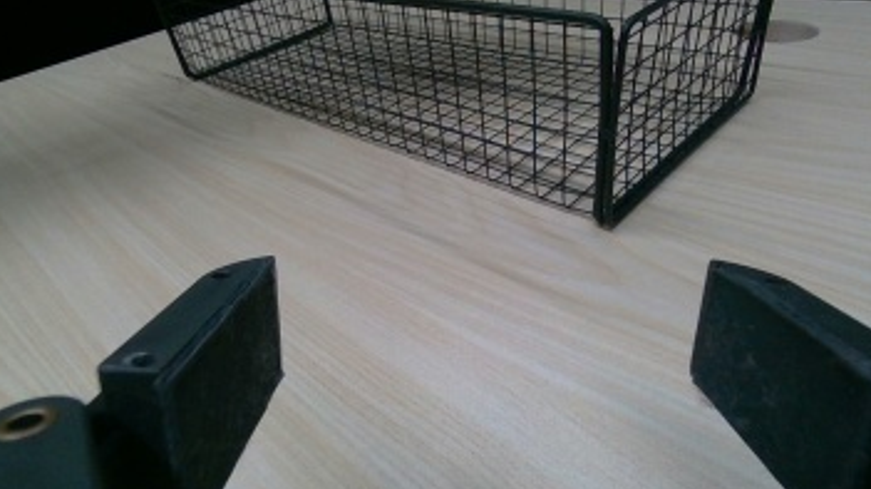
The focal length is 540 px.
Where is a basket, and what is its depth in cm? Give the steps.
Pixel: (549, 75)
Endpoints: (222, 86), (753, 86)
Span in pixels = 753 - 222 = 531 px
Real span ~ 35.4 cm
Distance = focal length * real span / span in pixels = 540 * 35.4 / 531 = 36.0 cm
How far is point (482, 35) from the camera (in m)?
0.42
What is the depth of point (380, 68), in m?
0.39
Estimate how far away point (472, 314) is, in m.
0.18
